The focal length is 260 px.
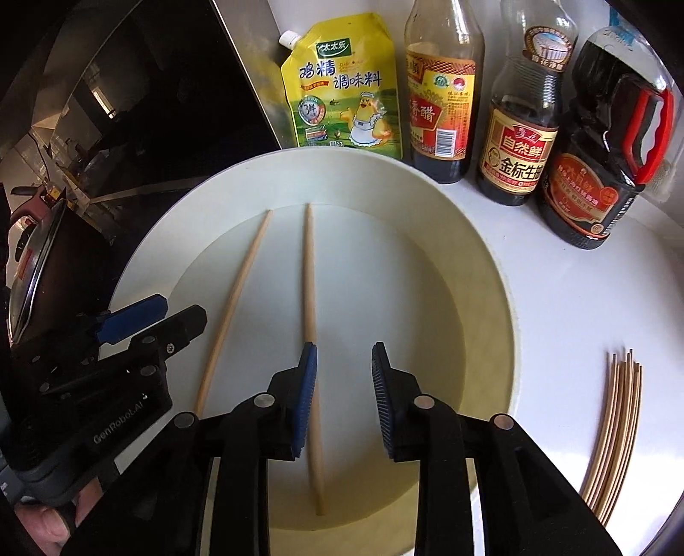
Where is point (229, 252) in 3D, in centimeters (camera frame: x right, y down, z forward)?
(-10.4, -3.6, 22.3)

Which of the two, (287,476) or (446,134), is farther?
(446,134)

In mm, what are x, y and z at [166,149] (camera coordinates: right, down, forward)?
(-259, -207, 279)

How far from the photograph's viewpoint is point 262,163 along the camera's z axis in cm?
18.9

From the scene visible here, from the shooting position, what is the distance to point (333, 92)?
22.0 centimetres

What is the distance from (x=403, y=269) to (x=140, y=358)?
0.551 ft

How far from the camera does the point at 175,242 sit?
0.206 meters

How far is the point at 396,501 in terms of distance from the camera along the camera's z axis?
0.388 feet

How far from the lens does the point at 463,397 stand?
0.458 ft

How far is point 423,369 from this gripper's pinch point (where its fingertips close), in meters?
0.056

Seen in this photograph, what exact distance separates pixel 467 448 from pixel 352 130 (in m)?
0.286

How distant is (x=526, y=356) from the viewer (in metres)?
0.161

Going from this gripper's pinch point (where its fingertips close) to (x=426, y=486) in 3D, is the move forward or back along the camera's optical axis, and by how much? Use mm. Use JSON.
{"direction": "back", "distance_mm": 84}

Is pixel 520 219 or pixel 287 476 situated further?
pixel 520 219

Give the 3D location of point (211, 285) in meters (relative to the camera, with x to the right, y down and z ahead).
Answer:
(-0.117, -0.005, 0.212)

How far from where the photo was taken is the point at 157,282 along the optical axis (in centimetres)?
20.3

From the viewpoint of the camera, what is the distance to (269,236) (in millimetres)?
220

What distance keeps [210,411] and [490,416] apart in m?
0.184

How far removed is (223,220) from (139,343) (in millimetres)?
163

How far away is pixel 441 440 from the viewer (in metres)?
0.059

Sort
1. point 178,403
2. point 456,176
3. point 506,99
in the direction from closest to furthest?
point 506,99
point 178,403
point 456,176

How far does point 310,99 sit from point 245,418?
29.3cm

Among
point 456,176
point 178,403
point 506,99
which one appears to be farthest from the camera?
point 456,176

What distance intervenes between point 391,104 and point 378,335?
0.225 m

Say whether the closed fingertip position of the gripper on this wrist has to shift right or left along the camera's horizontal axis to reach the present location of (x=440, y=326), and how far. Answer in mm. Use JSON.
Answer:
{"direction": "right", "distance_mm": 62}

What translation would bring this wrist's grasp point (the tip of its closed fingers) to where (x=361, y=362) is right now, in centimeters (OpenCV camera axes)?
(1.0, 0.9, 3.4)
